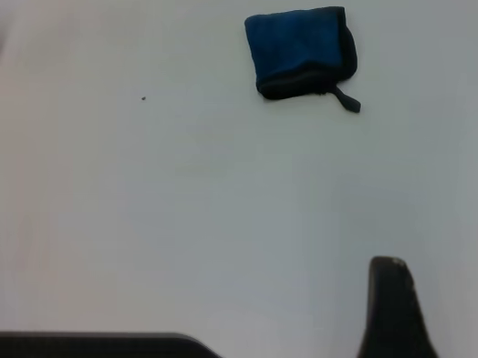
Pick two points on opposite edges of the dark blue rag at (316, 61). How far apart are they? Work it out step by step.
Actual size ≈ 10.7 cm
Opposite edges: (255, 68), (356, 58)
Size in the image = √((356 − 255)² + (68 − 58)²) = 101 px
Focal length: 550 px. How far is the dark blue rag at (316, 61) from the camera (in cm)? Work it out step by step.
Distance from the camera = focal length × actual size / size in the image = 550 × 10.7 / 101 = 58.3 cm
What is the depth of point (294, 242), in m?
0.491
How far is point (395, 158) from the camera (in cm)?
53.1
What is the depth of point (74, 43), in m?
0.630
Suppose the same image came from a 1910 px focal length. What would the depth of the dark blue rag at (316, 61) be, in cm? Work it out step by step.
Distance from the camera = focal length × actual size / size in the image = 1910 × 10.7 / 101 = 202.3 cm
